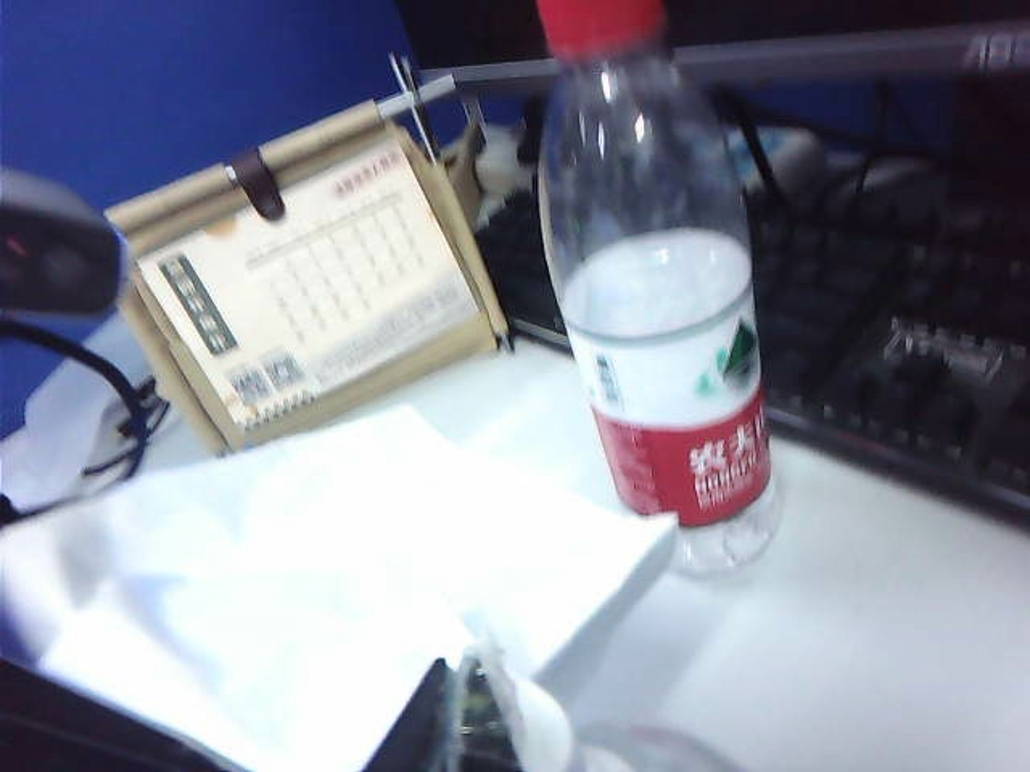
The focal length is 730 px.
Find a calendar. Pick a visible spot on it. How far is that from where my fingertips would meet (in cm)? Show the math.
Where the fingertips would meet: at (455, 668), depth ≈ 9.6 cm
Calendar: at (292, 306), depth ≈ 42.7 cm
Forward = object depth - fingertip depth = 42.7 - 9.6 = 33.1 cm
Right of the fingertips ≈ -12.6 cm
Down from the fingertips ≈ -8.2 cm
Distance = √(forward² + right² + down²) = √(33.1² + (-12.6)² + (-8.2)²) = 36.4 cm
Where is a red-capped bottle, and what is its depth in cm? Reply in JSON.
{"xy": [641, 201], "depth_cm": 20.1}
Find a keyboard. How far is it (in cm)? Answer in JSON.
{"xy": [895, 314], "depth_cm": 32.0}
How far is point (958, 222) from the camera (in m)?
0.339
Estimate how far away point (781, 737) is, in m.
0.245
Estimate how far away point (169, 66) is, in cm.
56.9
